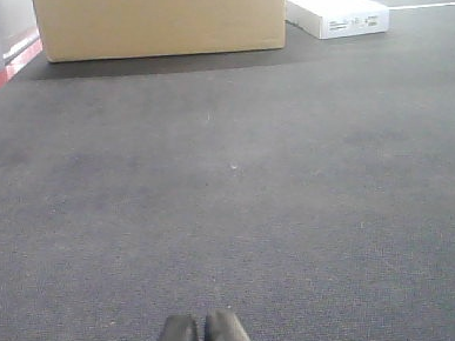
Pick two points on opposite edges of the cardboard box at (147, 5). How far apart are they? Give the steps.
True span: about 45.8 cm
Endpoints: (34, 5), (283, 5)
Span in the image = 283 - 34 = 249 px
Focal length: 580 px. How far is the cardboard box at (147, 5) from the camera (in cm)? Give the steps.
Depth = focal length * true span / span in the image = 580 * 45.8 / 249 = 106.7 cm
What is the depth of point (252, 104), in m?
0.797
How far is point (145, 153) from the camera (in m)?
0.664
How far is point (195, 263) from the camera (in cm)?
44.6
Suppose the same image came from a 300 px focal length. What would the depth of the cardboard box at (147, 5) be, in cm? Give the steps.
Depth = focal length * true span / span in the image = 300 * 45.8 / 249 = 55.2 cm
